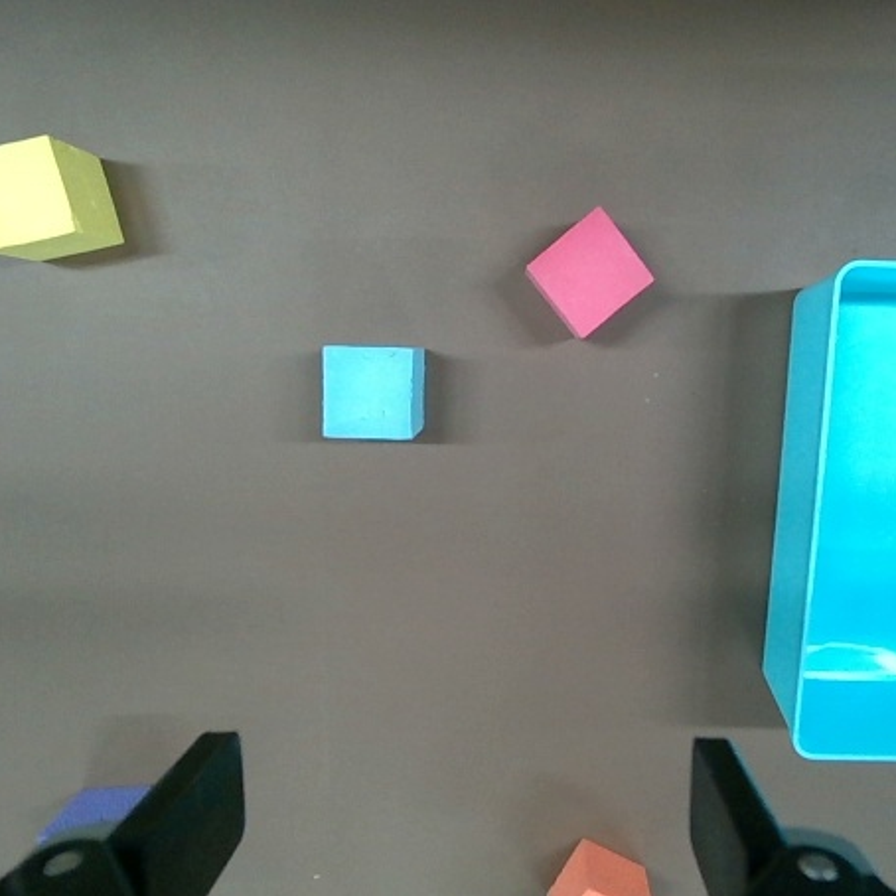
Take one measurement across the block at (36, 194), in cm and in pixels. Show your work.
Physical size ≈ 7.2 cm
Edge pixels: (24, 141), (51, 256)
Apparent size = √((51 - 24)² + (256 - 141)²) = 118 px
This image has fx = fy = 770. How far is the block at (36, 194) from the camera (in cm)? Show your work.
Depth = focal length · physical size / apparent size = 770 · 7.2 / 118 = 47.0 cm
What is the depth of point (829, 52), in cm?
52.4
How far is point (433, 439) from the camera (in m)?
0.57
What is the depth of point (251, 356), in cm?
56.0
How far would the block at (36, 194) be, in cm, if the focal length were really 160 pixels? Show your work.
Depth = focal length · physical size / apparent size = 160 · 7.2 / 118 = 9.8 cm
